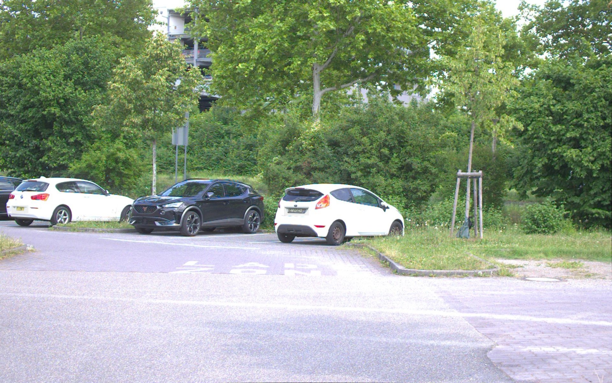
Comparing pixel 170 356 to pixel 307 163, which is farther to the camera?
pixel 307 163

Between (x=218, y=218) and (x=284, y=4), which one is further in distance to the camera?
(x=284, y=4)

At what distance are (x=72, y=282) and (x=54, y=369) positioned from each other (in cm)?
630

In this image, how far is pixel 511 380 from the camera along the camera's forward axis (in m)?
7.96

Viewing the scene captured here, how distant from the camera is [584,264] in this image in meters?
18.7

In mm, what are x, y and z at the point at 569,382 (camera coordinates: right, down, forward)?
(1915, 1399, 7886)

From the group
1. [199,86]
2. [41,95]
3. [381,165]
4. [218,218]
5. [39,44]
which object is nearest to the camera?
[218,218]

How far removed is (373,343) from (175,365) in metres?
2.05

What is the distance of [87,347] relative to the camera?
9312 millimetres

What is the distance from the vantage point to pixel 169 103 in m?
31.9

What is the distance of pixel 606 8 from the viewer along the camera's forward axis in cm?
3801

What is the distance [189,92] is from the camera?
3210cm

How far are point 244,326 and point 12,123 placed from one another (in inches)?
1384

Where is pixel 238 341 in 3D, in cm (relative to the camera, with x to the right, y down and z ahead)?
(-58, 136, 971)

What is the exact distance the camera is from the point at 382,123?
3569 cm

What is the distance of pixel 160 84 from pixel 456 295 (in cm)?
1892

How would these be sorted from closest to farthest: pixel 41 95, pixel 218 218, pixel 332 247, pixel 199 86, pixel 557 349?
pixel 557 349 < pixel 332 247 < pixel 218 218 < pixel 199 86 < pixel 41 95

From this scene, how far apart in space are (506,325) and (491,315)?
766 millimetres

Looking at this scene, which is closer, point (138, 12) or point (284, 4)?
point (284, 4)

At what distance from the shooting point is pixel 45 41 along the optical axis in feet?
170

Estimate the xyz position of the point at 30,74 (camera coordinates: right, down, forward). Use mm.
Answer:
(-11175, -4572, 44662)

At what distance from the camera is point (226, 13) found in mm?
46340

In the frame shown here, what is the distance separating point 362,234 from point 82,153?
19.2 m
